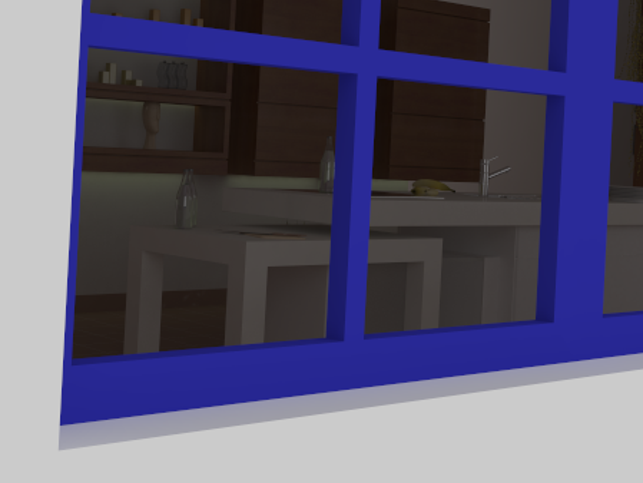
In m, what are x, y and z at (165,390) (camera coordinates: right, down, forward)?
(-0.16, 0.15, 1.31)

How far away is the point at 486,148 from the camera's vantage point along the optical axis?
34.4 feet

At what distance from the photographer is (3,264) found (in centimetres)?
108

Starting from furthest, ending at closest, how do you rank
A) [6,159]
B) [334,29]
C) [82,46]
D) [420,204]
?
[334,29] > [420,204] > [82,46] > [6,159]

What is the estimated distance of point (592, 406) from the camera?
165 centimetres

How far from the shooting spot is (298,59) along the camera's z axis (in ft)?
4.53

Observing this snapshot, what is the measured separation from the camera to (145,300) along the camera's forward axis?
4975 millimetres

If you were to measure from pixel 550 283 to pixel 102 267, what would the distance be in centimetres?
571

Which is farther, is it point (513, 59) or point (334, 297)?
point (513, 59)

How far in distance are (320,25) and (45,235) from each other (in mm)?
6661

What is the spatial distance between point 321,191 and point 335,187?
372cm

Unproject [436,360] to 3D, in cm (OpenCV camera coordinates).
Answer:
(14, 14, 157)

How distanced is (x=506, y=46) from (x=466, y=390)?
357 inches

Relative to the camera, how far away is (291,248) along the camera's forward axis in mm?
4597

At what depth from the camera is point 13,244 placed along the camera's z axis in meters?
1.09

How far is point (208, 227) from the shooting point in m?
5.11

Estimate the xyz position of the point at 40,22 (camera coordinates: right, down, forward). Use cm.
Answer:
(-24, -19, 108)

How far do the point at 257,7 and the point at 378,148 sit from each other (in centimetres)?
135

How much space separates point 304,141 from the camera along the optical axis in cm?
764

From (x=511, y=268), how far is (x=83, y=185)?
2.72 m

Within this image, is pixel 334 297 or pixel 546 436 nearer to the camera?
pixel 334 297

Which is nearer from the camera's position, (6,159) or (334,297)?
(6,159)

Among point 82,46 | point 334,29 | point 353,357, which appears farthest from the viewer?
point 334,29
